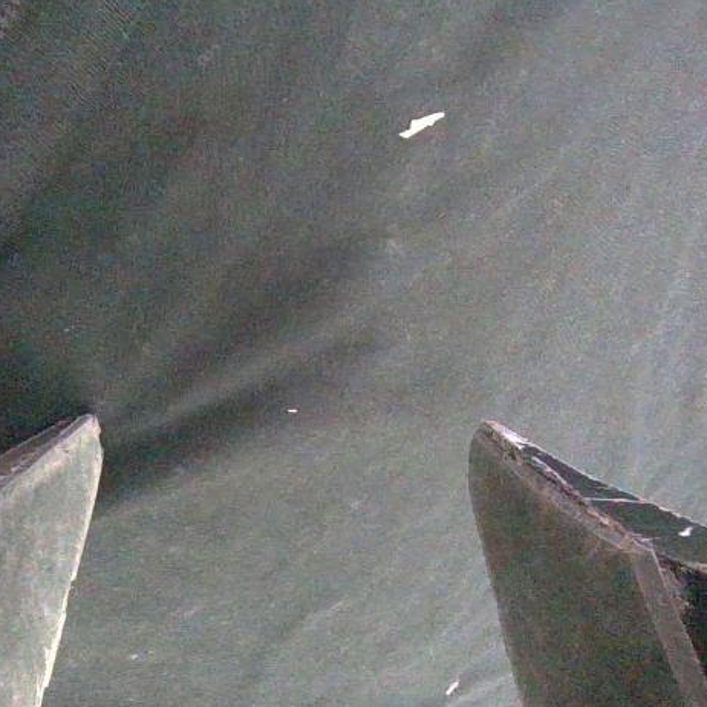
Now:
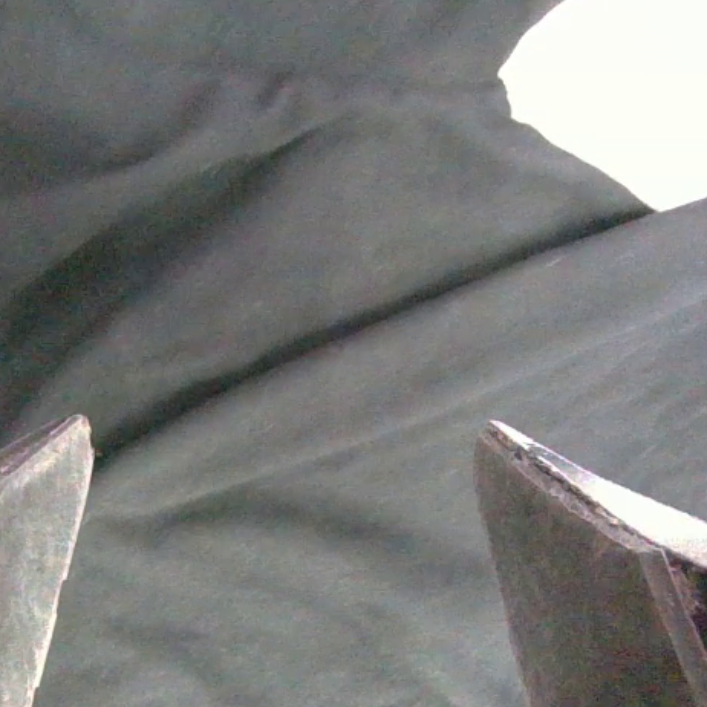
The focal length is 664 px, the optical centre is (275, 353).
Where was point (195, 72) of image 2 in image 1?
out of view
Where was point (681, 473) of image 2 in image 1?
out of view
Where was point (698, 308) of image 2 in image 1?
out of view
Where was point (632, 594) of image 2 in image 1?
on the gripper
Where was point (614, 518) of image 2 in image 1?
on the gripper
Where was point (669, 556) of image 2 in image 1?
on the gripper
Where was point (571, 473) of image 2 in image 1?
on the gripper
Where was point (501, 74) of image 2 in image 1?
out of view
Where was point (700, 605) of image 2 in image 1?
on the gripper
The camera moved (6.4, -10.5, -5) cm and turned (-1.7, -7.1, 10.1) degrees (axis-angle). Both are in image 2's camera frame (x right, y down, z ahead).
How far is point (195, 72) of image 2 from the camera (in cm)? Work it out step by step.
Match in image 1: out of view, so can't triangulate
Estimated depth ~ 18.0 cm
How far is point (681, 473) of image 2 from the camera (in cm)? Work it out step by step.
Match in image 1: out of view, so can't triangulate
Estimated depth ~ 34.8 cm
